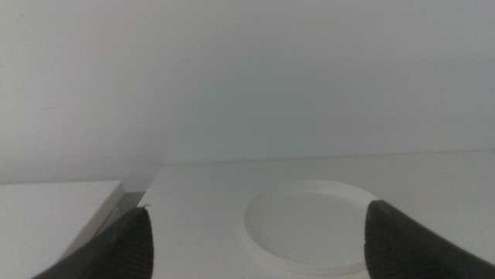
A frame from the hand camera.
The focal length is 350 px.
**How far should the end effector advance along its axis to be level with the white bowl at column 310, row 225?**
28.0 cm.

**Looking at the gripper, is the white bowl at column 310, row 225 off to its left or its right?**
Right.

